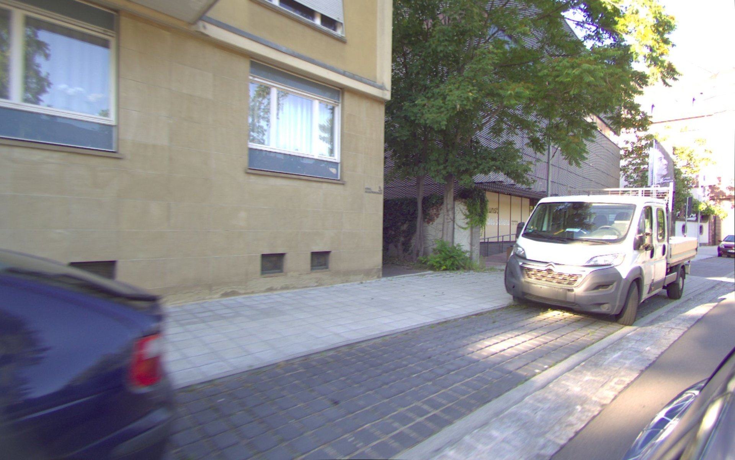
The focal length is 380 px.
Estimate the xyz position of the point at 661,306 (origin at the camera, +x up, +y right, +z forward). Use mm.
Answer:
(-1567, 6004, 7635)

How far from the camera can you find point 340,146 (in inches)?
354

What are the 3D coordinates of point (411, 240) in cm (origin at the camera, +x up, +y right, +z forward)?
(-51, 175, 1371)

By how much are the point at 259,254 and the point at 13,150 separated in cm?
385

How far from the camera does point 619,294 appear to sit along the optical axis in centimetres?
585

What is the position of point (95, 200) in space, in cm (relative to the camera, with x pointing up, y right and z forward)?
(36, -395, 562)

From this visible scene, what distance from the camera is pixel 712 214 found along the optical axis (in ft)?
129

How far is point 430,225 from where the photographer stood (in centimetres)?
1317

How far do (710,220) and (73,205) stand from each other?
52005mm

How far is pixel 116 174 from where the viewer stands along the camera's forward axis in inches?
228

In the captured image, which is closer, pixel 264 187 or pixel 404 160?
pixel 264 187

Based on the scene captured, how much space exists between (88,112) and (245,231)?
119 inches

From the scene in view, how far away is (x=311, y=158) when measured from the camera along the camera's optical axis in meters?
8.46

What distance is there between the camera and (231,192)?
709 centimetres

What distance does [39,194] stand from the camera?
17.0 ft

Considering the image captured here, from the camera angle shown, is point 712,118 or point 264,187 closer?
point 264,187

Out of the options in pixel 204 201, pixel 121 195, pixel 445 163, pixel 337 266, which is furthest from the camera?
pixel 445 163

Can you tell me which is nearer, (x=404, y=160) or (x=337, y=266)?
(x=337, y=266)

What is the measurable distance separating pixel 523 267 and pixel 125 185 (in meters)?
6.72

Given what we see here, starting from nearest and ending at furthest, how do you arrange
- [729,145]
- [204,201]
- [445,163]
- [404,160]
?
[204,201] → [445,163] → [404,160] → [729,145]

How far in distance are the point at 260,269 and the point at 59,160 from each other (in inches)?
142

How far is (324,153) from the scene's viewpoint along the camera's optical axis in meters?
9.06

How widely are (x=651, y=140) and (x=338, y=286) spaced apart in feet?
156
